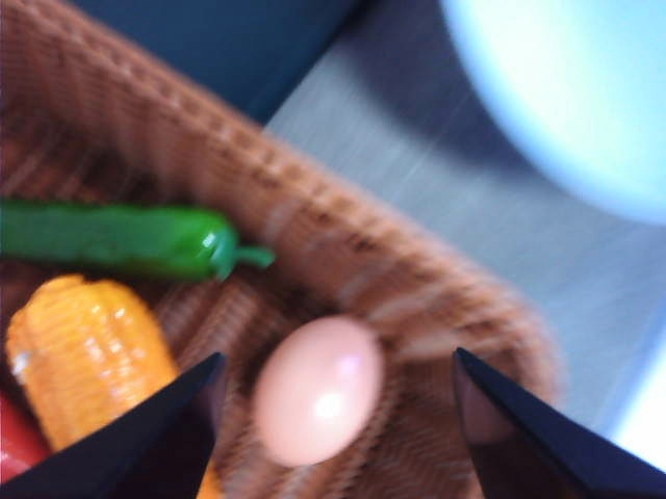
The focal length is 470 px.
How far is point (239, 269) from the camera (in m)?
0.214
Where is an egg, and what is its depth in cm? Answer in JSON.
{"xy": [317, 389], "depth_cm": 17.4}
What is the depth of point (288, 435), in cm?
17.0
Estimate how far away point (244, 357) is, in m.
0.211
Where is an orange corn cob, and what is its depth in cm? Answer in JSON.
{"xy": [88, 352], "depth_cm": 16.1}
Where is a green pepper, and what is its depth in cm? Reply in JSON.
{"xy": [162, 241], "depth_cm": 18.2}
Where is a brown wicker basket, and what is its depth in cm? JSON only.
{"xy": [105, 125], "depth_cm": 20.5}
